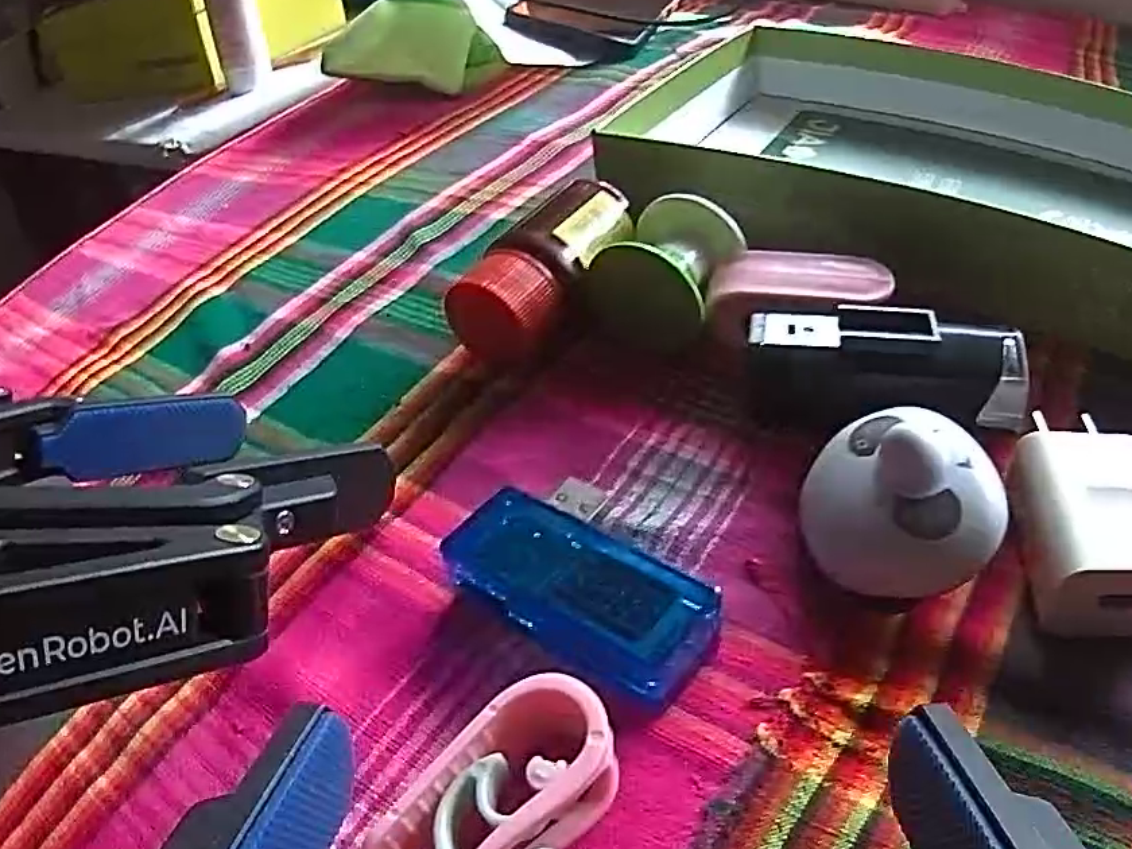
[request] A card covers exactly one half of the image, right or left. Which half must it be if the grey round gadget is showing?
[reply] left
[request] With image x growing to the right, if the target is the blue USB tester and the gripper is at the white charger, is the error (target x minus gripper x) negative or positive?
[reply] negative
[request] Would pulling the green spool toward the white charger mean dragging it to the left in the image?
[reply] no
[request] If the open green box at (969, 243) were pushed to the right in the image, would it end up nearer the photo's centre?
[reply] no
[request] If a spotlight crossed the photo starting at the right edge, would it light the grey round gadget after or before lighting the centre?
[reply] before
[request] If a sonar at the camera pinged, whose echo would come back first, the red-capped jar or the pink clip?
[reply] the pink clip
